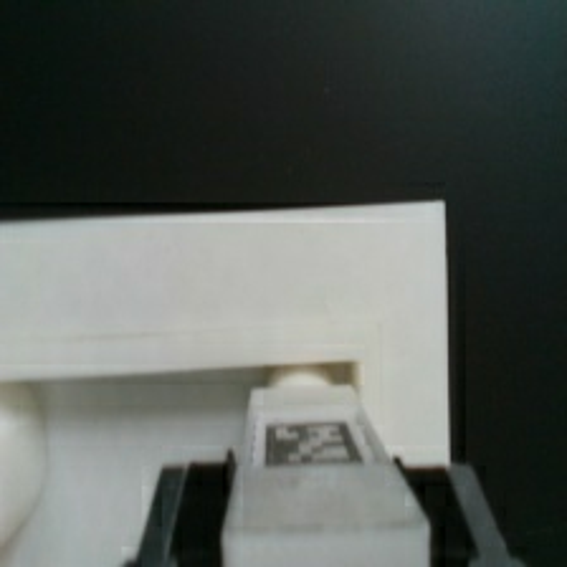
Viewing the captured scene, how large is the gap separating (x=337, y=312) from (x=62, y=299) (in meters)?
0.09

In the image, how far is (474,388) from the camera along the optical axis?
152 mm

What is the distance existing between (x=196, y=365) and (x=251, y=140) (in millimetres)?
54

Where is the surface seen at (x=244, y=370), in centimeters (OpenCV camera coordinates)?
(-1.6, 2.0, 15.1)

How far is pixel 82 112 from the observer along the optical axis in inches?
5.93

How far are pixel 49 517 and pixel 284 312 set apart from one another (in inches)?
4.20

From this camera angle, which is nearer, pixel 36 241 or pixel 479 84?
pixel 36 241

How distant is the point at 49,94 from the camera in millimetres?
150

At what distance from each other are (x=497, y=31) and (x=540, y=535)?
108 millimetres

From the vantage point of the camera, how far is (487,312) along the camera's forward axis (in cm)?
15.1

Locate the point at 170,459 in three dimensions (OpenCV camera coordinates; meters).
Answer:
(-0.045, 0.039, 0.153)

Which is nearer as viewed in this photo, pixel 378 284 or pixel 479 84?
pixel 378 284

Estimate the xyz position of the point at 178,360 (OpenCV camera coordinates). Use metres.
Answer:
(-0.034, 0.014, 0.124)

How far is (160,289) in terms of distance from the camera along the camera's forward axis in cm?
12.4

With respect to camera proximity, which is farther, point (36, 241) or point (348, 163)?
point (348, 163)

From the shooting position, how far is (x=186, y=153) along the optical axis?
15.1 cm

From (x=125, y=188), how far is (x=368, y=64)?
9.5 centimetres

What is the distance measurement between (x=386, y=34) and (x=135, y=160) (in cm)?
9.7

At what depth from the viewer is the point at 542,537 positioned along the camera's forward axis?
0.15 meters

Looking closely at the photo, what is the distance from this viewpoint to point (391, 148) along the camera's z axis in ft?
0.49

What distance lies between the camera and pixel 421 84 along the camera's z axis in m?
0.15
